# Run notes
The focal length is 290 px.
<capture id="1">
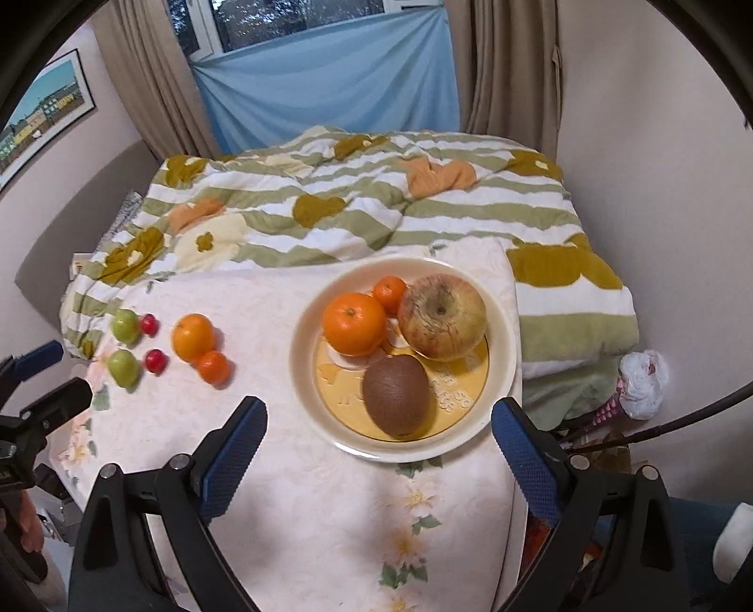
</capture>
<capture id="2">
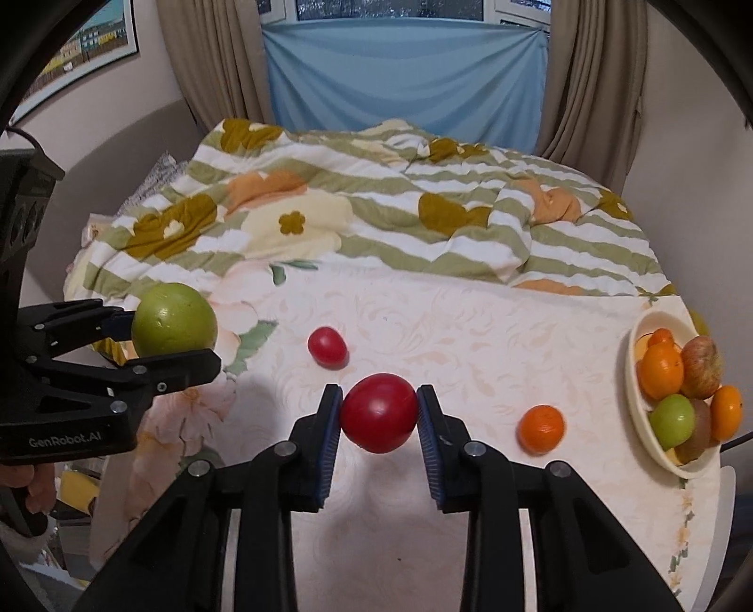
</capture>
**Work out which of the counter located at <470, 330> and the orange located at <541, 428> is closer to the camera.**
The orange

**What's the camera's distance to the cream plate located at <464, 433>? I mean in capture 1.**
Roughly 18.9 centimetres

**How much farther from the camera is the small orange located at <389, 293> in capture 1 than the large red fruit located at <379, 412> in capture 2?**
16.9 centimetres

